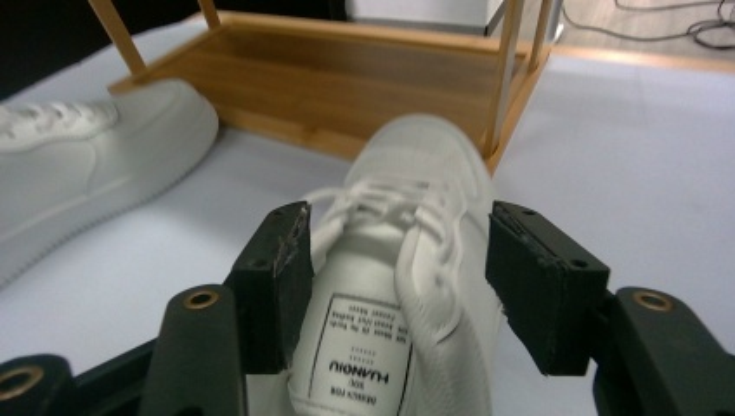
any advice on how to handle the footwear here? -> grip the sides gently, avoid snagging the laces
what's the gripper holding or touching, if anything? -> its jaws are on either side of a white shoe, though it's hard to tell if they're gripping it yet.
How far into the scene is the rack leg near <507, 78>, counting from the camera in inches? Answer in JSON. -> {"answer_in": 9.9}
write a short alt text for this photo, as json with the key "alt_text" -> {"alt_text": "a black two-jawed gripper around a white lace-up shoe, with another white shoe and a wooden rack nearby"}
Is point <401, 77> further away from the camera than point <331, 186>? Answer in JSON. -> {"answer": true}
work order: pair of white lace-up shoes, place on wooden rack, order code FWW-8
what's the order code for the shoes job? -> FWW-8
